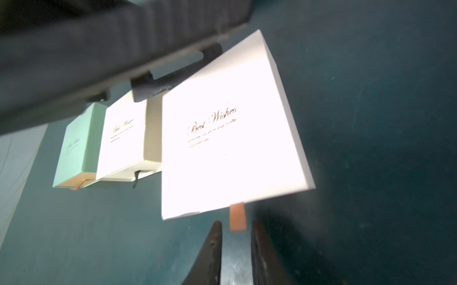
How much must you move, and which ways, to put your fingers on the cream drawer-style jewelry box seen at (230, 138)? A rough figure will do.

Should be 0 cm left, 5 cm up and 2 cm forward.

